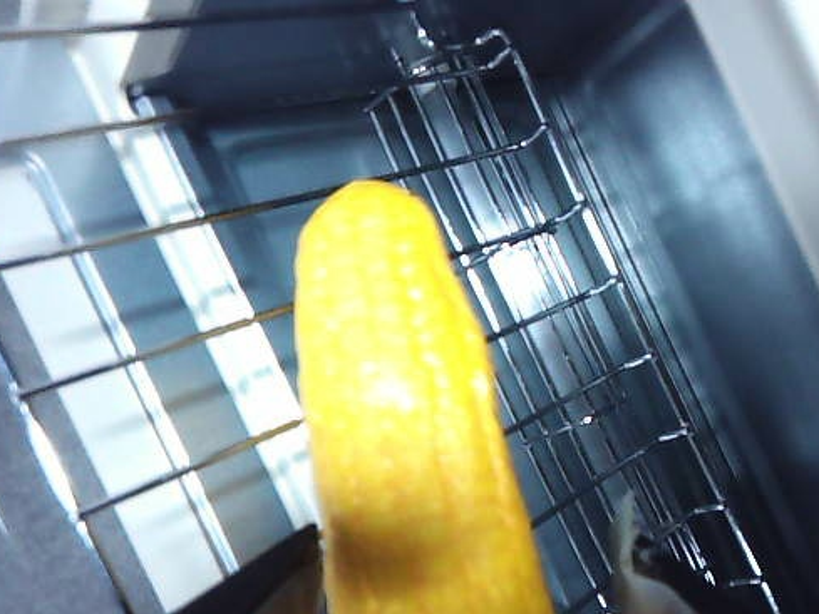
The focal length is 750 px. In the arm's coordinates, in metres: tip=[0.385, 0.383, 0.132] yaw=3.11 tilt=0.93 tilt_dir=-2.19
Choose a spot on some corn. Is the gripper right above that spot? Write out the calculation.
Corn: at (419, 502)
Where the gripper would land: (473, 544)
Gap right in the image ≈ -0.015 m
Gap up in the image ≈ 0.005 m
Image right, in the arm's axes = (cos(yaw), sin(yaw)) = (cos(3.11), sin(3.11)) = (-1.000, 0.032)
Image up, in the arm's axes = (-sin(yaw), cos(yaw)) = (-0.032, -1.000)
Move = gap right · image right + gap up · image up = -0.015 · (-1.000, 0.032) + 0.005 · (-0.032, -1.000) = (0.015, -0.005) m
New position = tip + move = (0.385, 0.383) + (0.015, -0.005) = (0.400, 0.378) m
Distance to move = √(0.015² + (-0.005)²) = 0.016 m
Lined up (within 0.02 m)? 0.016 < 0.02, so yes
